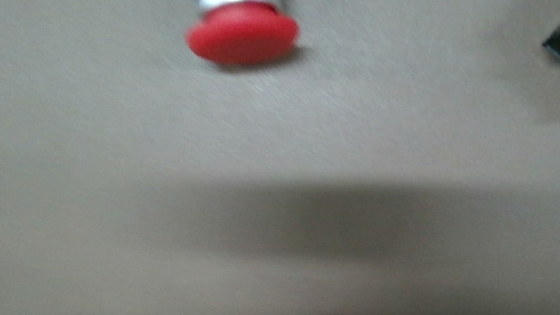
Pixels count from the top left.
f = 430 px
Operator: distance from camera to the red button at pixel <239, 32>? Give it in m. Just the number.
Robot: 0.142
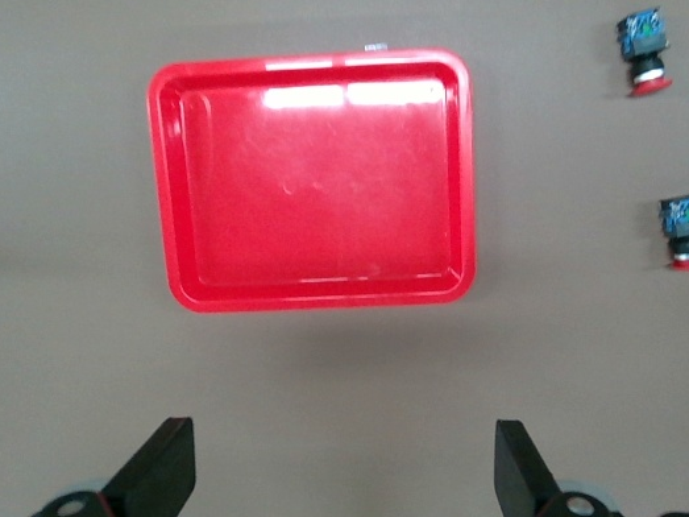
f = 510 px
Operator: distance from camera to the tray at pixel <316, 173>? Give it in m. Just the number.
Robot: 0.559
